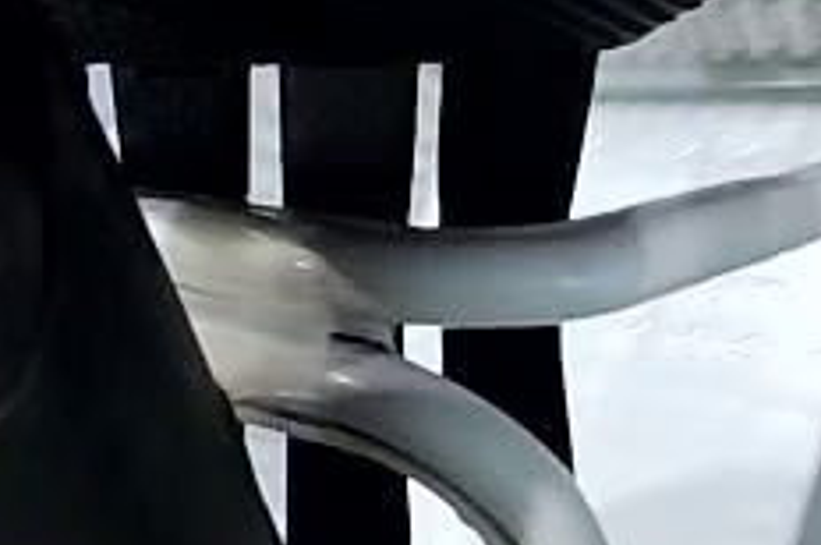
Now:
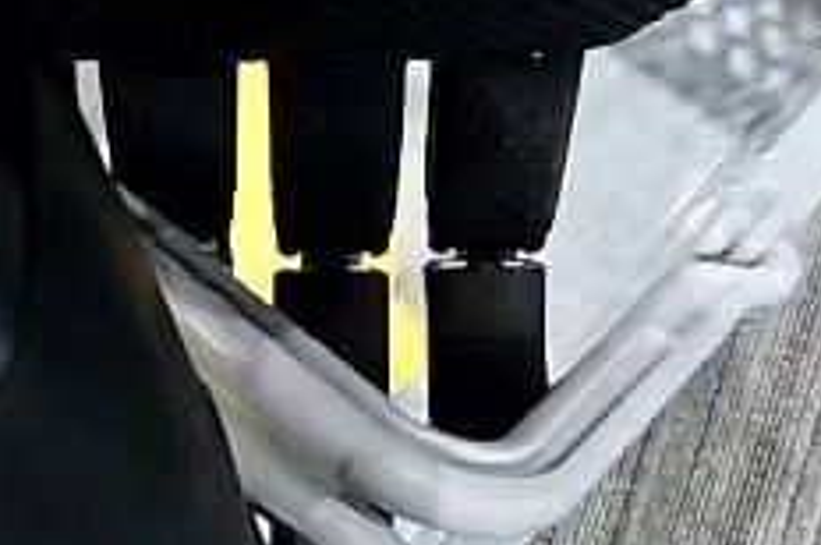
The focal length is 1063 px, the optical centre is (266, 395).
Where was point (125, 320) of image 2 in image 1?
on the gripper
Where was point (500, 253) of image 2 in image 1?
moved
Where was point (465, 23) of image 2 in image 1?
on the gripper
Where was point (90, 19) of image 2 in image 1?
on the gripper
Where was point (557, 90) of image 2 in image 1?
on the gripper
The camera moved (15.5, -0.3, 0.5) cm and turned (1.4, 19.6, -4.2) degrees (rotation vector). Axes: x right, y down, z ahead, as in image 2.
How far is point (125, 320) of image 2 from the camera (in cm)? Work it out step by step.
Match in image 1: it moves with the camera, so can't triangulate
Depth ~ 6.0 cm
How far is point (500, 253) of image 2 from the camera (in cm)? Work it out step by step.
Match in image 1: it moved, so can't triangulate
Depth ~ 12.0 cm
